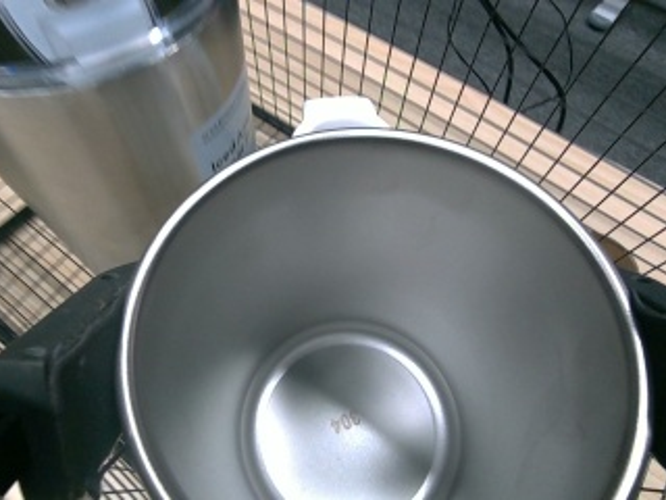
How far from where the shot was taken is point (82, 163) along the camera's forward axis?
0.381 ft

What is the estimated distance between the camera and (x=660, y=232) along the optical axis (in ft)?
0.948

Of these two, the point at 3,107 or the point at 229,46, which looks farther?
the point at 229,46

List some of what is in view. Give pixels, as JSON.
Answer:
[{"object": "open stainless steel cup", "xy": [381, 321]}]

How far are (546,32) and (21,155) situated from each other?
154.7 cm

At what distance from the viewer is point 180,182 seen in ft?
0.445

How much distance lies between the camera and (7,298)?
0.248 metres

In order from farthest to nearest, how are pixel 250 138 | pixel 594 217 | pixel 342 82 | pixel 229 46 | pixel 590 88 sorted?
pixel 590 88 → pixel 342 82 → pixel 594 217 → pixel 250 138 → pixel 229 46

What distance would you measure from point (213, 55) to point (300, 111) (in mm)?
204

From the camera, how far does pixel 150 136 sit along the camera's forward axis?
117mm

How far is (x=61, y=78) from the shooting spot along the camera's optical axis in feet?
0.314

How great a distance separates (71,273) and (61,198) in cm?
14.8

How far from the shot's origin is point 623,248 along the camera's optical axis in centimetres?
28.5

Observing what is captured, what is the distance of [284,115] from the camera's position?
31.4 cm

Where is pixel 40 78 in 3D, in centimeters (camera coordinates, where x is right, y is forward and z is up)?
(-6.3, 9.5, 3.7)

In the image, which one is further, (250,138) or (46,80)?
(250,138)

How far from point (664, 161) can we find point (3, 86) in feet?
4.483

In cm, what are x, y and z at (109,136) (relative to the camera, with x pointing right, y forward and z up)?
(-5.6, 11.1, 2.8)
